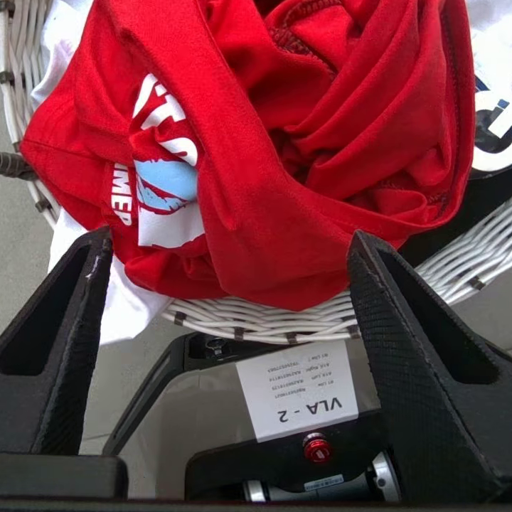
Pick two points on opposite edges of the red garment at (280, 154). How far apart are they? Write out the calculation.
Actual span ≈ 24.4 cm
Edges: (23, 154), (471, 154)
Span in the image = 471 − 23 = 448 px
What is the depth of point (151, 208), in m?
0.211
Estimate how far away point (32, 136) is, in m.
0.263
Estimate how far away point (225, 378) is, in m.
0.458
